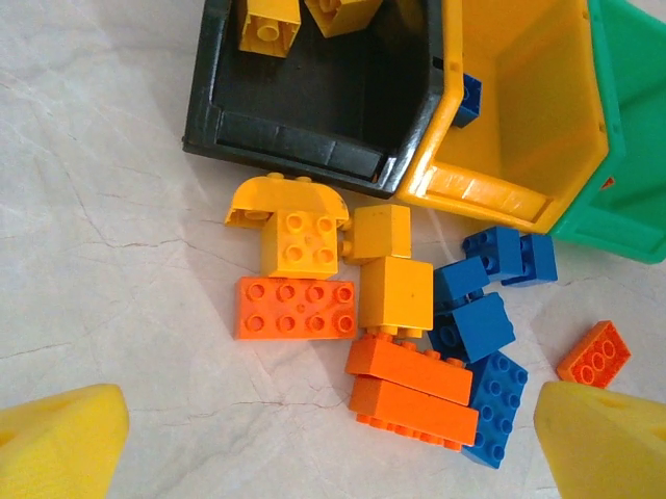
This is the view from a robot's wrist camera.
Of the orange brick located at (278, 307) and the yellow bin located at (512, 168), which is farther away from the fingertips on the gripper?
yellow bin
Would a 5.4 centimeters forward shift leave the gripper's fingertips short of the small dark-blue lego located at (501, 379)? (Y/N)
Y
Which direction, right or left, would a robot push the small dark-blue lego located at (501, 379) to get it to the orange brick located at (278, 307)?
left
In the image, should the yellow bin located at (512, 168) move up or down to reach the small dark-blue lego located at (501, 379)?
down
